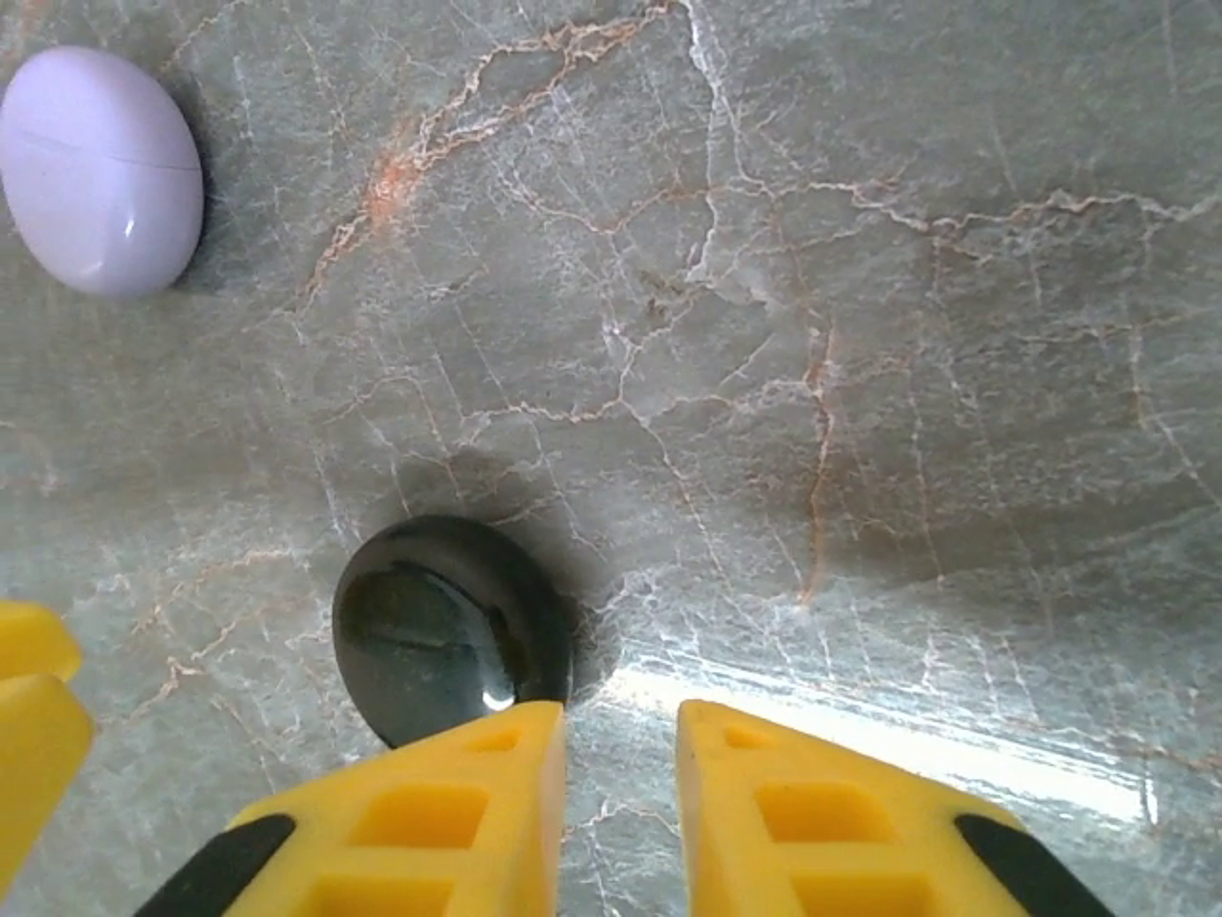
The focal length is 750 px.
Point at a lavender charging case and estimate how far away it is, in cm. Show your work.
Pixel: (100, 161)
Edges: (102, 52), (102, 295)
Apparent size = 295 - 52 = 243 px
Physical size ≈ 4.7 cm
Depth = focal length · physical size / apparent size = 750 · 4.7 / 243 = 14.5 cm
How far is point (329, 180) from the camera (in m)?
0.143
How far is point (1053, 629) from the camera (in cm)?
10.1
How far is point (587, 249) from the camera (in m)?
0.121
